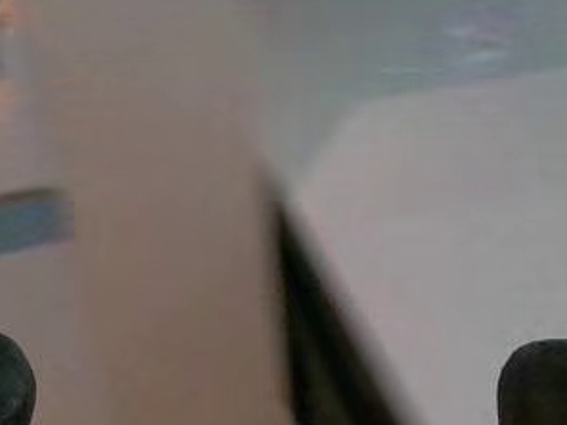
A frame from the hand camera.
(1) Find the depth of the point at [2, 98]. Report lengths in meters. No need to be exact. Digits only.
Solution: 0.29
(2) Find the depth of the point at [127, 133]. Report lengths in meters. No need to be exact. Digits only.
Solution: 0.30
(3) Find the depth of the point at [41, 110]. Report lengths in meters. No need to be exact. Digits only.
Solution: 0.29
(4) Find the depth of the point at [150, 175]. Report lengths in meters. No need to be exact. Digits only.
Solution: 0.31
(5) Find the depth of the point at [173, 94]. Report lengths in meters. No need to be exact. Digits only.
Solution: 0.30
